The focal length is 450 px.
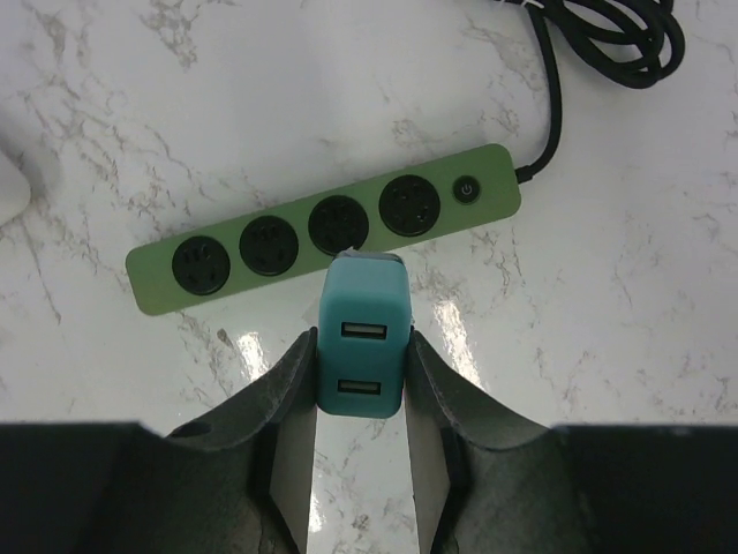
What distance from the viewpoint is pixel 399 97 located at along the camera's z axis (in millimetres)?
297

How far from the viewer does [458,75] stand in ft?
0.965

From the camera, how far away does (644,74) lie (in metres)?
0.276

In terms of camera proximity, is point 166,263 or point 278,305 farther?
point 278,305

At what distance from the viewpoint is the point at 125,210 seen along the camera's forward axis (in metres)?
0.310

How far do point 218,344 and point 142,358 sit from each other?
5.7 centimetres

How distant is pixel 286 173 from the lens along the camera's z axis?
30.4 centimetres

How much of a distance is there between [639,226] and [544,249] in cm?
6.4

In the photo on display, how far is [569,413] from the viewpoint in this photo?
0.307 meters

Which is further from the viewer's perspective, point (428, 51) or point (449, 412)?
point (428, 51)

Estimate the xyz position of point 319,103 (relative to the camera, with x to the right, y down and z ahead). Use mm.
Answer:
(-31, -116, 299)

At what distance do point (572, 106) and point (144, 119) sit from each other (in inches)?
11.26

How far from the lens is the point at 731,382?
0.300 metres

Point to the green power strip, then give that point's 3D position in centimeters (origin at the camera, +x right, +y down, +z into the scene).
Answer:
(323, 229), at (-2.6, -3.0, 27.6)

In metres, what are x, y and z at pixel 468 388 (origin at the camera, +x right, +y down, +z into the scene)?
(0.021, 0.023, 0.092)

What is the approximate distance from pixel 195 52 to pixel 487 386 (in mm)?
300

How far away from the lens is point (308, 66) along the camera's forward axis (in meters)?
0.298

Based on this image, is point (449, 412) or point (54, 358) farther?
point (54, 358)
